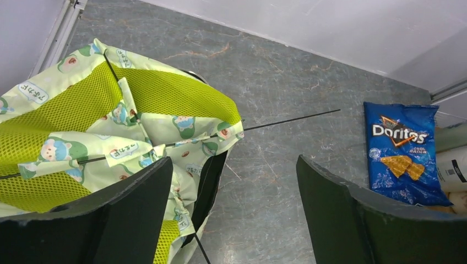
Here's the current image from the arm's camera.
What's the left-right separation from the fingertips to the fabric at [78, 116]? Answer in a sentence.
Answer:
Taken left-right from the claw, the fabric is located 10.8 in left.
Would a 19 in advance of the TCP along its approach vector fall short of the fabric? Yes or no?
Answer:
No.
